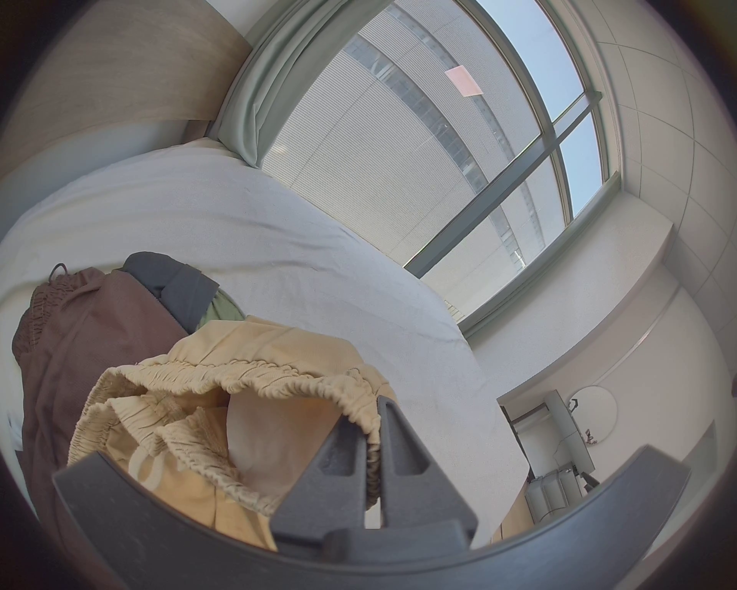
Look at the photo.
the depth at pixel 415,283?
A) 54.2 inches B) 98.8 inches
A)
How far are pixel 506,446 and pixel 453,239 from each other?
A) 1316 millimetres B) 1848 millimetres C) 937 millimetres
A)
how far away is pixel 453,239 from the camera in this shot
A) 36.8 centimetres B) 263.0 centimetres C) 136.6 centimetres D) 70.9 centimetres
C)
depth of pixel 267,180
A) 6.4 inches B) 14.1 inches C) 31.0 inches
C)
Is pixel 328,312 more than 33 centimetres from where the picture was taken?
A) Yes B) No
A)
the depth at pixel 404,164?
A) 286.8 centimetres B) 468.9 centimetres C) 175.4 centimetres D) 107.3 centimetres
D)
